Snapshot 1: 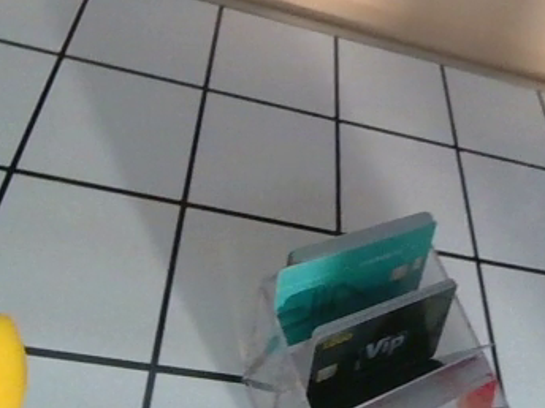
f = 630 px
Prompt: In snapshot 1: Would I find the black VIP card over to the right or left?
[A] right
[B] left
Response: [A]

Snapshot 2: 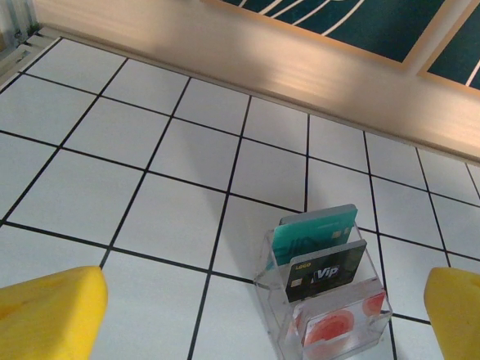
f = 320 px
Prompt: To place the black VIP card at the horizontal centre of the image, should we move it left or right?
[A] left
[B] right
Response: [A]

